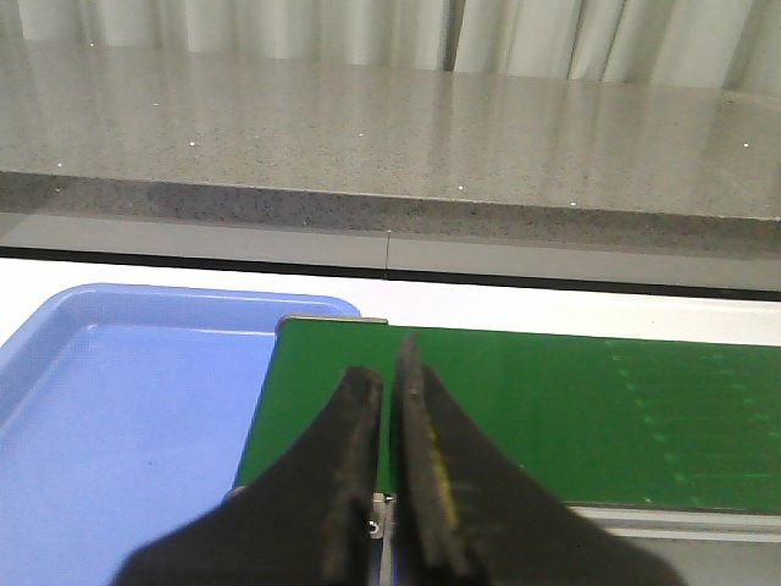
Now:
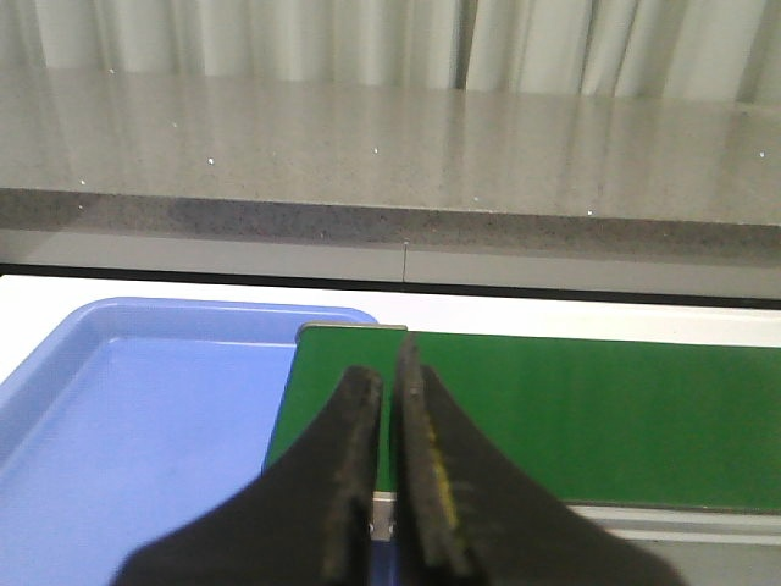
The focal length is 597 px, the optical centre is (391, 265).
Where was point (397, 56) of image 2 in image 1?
[384, 36]
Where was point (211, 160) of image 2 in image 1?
[193, 143]
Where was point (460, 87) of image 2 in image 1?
[448, 68]
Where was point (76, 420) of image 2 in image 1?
[53, 409]
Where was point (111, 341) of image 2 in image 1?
[88, 328]
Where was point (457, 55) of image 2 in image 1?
[445, 36]
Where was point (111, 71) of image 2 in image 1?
[91, 45]
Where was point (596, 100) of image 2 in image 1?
[584, 85]
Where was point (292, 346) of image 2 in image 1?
[271, 335]
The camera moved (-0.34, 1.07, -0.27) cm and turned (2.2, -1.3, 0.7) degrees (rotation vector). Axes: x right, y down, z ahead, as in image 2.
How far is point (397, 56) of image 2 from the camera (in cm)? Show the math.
Same point in image 1: (384, 36)
Lens distortion: small
Corrected for the turn = (384, 36) rotated by (-2.2, 1.3, -0.7) degrees = (395, 62)
Shift in y = 62 − 56 = 6 px, too small to triangulate
Estimated depth ≈ 108.7 cm
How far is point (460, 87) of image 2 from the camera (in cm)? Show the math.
Same point in image 1: (448, 68)
Lens distortion: small
Corrected for the turn = (448, 68) rotated by (-2.2, 1.3, -0.7) degrees = (459, 92)
Shift in y = 92 − 87 = 5 px, too small to triangulate
Estimated depth ≈ 110.9 cm
